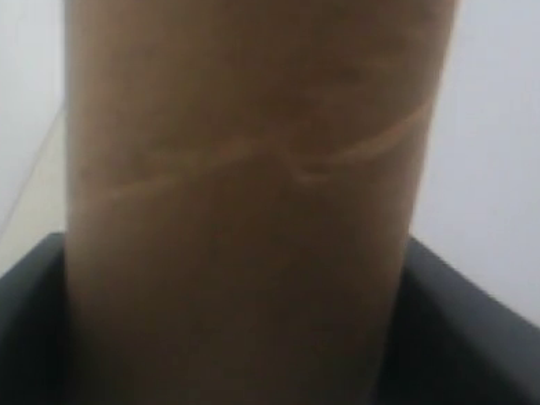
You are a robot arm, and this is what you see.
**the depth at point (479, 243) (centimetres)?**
roughly 23.2 centimetres

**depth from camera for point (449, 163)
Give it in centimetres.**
roughly 24.1 centimetres

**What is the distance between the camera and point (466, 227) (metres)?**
roughly 0.235 metres

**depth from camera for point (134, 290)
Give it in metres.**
roughly 0.091 metres

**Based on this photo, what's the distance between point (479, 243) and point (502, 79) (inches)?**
roughly 2.3 inches

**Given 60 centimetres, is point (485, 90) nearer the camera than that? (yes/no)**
yes

